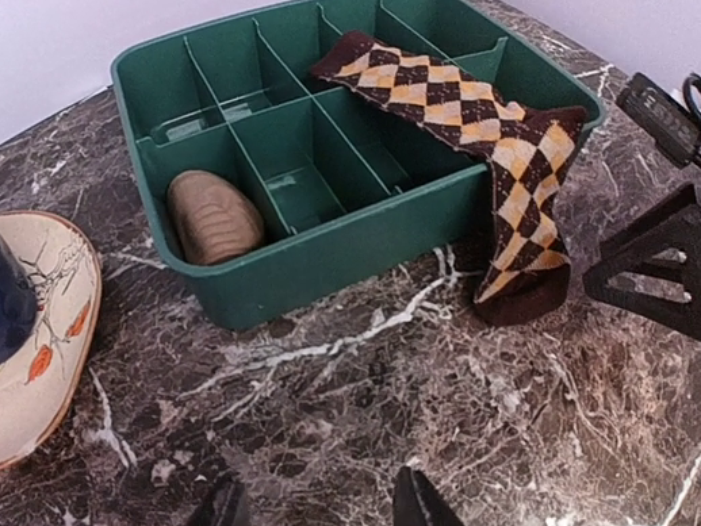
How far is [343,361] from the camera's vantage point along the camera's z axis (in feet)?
0.879

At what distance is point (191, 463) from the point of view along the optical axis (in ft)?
0.752

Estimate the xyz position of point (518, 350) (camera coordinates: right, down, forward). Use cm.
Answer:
(10.6, 5.5, 27.5)

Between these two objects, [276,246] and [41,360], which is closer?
[276,246]

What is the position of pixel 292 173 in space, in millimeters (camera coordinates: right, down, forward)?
(-43, -67, 344)

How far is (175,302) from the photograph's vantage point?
11.17 inches

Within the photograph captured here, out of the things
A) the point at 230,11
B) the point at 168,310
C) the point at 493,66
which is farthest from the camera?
the point at 230,11

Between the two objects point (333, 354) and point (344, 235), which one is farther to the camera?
point (333, 354)

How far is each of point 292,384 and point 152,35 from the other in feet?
1.349

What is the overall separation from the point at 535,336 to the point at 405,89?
182mm

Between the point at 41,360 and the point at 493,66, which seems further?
the point at 493,66

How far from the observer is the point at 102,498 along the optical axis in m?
0.211

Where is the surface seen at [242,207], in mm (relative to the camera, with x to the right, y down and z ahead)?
(-64, -33, 271)

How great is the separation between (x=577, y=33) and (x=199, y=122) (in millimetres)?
554

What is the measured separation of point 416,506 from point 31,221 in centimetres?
33.1

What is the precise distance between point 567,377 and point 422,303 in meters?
0.106

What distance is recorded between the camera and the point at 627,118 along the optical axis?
0.418 metres

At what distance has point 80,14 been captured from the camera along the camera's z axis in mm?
365

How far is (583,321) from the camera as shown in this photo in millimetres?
287

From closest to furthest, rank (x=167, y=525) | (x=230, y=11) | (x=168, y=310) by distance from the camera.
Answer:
(x=167, y=525) < (x=168, y=310) < (x=230, y=11)

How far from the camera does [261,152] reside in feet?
1.036

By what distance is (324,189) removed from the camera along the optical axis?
1.103 ft

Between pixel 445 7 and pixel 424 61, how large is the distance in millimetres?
120
